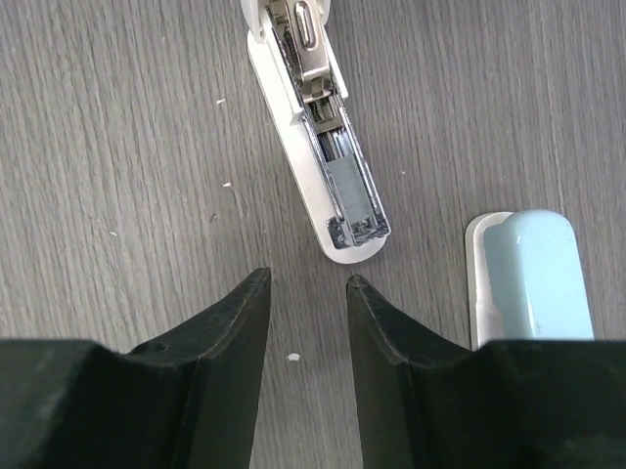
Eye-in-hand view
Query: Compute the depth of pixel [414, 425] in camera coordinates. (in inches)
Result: 2.3 in
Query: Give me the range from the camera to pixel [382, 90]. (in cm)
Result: 16.9 cm
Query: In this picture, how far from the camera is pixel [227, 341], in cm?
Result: 8.1 cm
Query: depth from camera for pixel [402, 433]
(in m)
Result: 0.062 m
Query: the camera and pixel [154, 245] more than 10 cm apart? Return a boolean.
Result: True
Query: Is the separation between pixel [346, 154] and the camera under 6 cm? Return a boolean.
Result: False
